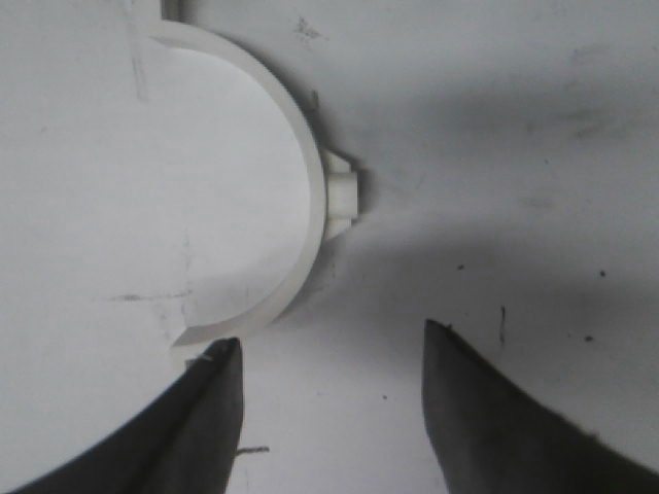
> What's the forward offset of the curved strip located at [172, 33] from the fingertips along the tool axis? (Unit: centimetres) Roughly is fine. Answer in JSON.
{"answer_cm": 11}
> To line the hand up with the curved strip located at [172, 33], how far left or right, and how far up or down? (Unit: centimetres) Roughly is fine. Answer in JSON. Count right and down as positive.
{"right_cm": -6, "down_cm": -7}
